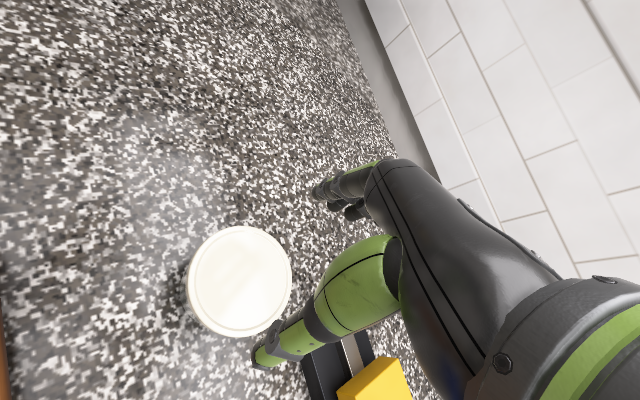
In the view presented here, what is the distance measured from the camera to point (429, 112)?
2.351 ft

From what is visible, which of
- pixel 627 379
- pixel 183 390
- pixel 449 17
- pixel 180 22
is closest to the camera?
pixel 627 379

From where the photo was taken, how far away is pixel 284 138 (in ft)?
1.557

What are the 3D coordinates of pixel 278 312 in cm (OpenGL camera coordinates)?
(-4.1, -11.2, -27.6)

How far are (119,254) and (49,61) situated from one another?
0.229 metres

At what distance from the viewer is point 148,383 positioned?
0.871ft

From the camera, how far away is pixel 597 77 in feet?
1.596

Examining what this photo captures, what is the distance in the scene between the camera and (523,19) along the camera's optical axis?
55.2 centimetres

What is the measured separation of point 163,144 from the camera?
350 mm

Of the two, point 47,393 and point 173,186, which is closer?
point 47,393

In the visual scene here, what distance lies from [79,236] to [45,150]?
3.72 inches

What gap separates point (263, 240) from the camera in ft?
0.967

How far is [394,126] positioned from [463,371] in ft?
2.809

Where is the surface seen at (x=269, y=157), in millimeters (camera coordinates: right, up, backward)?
(-80, 68, -442)

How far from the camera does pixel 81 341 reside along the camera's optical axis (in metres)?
0.248

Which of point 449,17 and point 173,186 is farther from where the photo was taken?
point 449,17

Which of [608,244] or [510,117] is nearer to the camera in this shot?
[608,244]

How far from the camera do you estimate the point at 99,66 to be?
1.101 feet

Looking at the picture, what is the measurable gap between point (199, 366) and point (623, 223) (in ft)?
2.294

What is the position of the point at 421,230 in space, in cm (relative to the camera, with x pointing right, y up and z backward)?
(3.3, -1.0, -9.0)

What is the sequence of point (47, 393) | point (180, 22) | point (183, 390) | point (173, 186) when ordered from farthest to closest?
point (180, 22) > point (173, 186) > point (183, 390) > point (47, 393)

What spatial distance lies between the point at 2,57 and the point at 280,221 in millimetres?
345

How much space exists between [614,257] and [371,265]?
65.7cm
